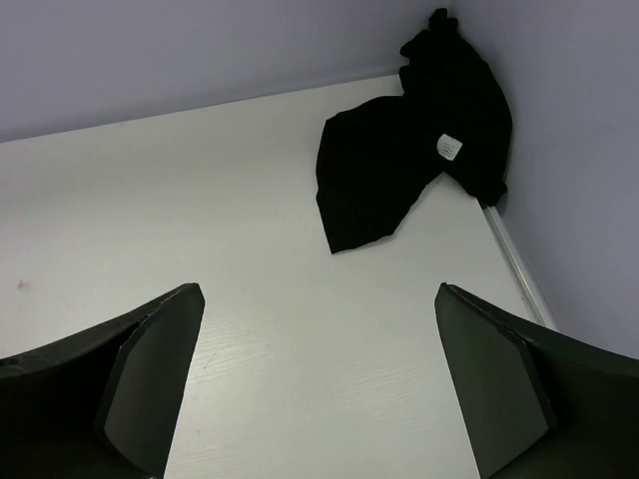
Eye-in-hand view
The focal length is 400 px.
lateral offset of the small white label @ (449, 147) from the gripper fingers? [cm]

right by 17.9 centimetres

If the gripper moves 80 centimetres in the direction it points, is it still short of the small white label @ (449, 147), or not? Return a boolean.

false

